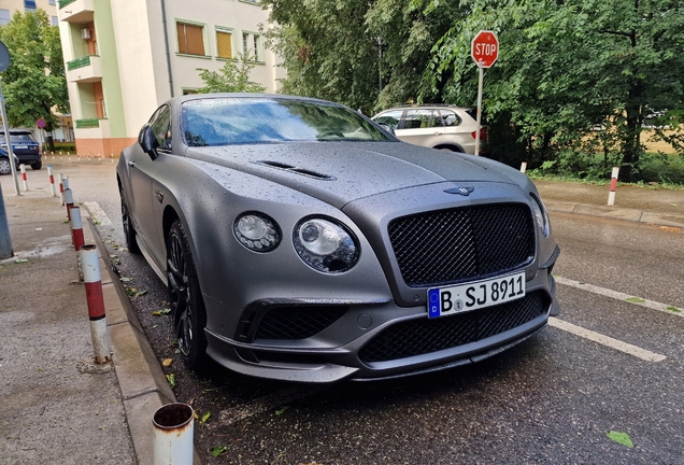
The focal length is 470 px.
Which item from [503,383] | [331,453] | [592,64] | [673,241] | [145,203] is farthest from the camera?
[592,64]

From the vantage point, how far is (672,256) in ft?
16.0

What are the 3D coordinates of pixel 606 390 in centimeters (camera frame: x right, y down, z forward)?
(133, 79, 236)

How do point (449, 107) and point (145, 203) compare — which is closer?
point (145, 203)

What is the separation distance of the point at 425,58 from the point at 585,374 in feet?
39.5

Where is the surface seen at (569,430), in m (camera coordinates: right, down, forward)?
(0.99, 0.86, 2.05)

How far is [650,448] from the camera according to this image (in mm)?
1919

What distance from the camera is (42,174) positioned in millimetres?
17281

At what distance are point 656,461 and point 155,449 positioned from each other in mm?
1865

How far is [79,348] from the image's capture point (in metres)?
2.74

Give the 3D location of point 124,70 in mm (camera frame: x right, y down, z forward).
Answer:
(-12244, -9100, 26344)

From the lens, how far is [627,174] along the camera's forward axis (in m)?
9.63

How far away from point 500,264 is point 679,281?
9.15 ft

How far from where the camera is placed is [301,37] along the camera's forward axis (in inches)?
650

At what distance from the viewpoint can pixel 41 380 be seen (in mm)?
2391

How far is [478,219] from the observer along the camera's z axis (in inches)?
87.9

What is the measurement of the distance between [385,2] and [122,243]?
31.6 feet

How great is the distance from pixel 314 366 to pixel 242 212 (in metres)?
0.74

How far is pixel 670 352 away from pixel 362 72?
536 inches

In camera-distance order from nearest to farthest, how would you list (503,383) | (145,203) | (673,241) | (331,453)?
(331,453) → (503,383) → (145,203) → (673,241)

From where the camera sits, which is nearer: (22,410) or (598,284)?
(22,410)

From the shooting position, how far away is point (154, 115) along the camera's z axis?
15.1 feet

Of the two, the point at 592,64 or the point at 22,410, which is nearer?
the point at 22,410
